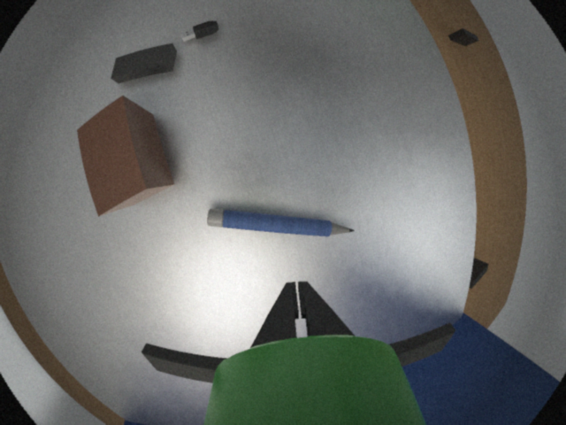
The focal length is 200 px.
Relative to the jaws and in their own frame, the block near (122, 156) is 107 millimeters left, 78 millimeters up and 8 millimeters forward.
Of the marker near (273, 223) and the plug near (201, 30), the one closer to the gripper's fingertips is the marker.
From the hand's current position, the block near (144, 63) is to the left.
